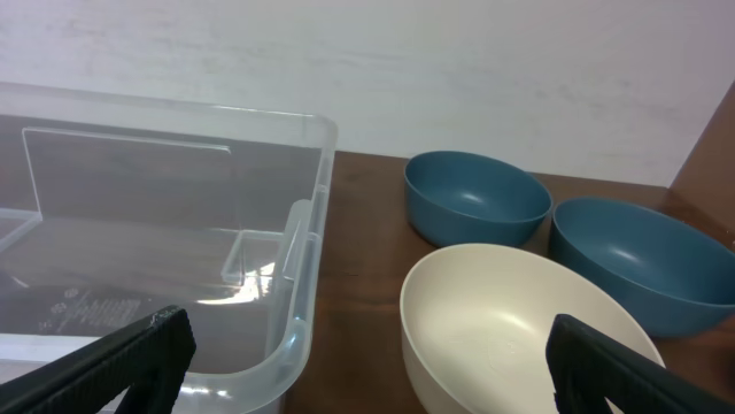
Measured sideways from the fingers, the position of the container at pixel 164,193 is 20.5 cm to the left.
The fingertips would draw level with the container at pixel 164,193 after a forward move of 27.6 cm.
